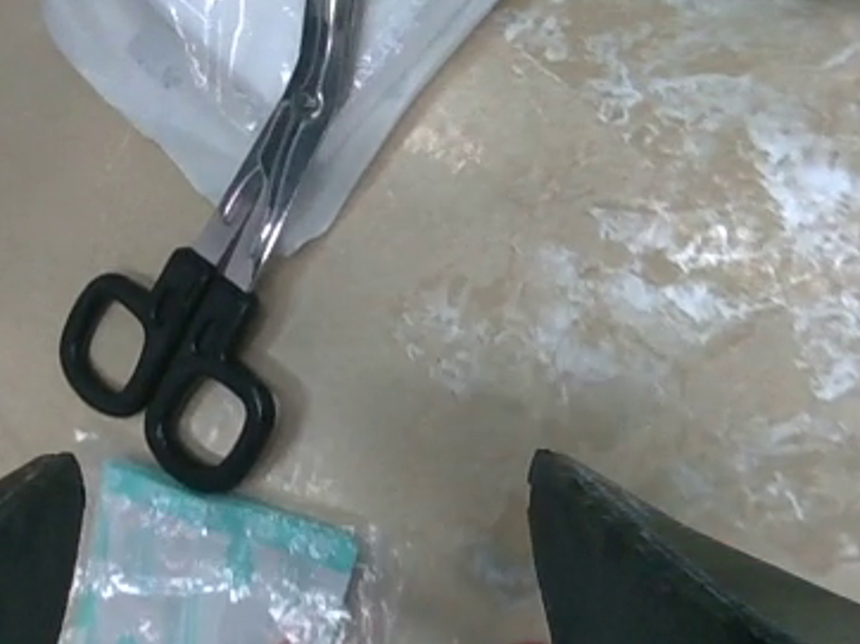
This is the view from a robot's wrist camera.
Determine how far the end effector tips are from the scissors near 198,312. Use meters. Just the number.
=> 0.08
